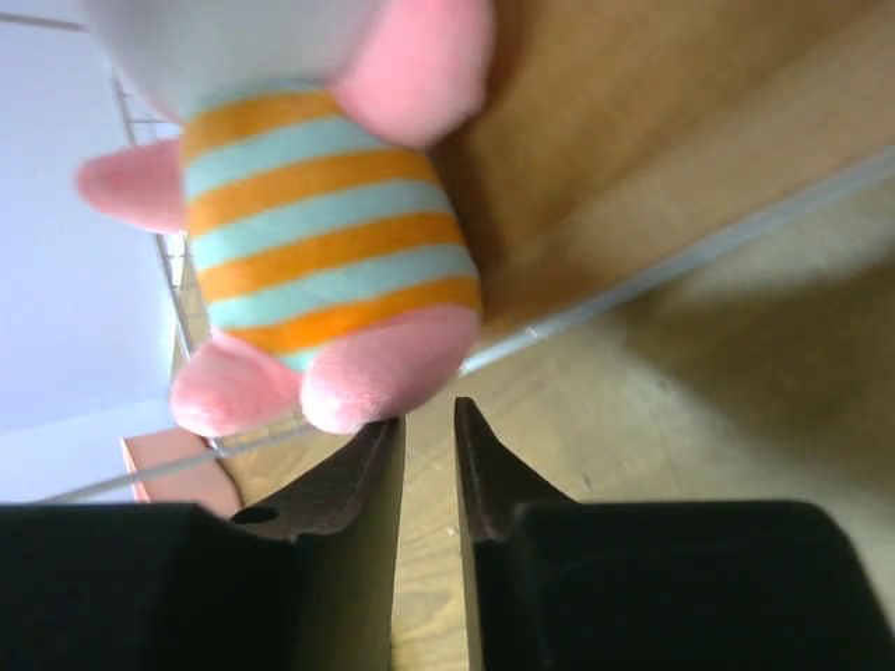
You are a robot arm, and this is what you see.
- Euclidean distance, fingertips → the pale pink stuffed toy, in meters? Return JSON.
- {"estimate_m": 0.083}
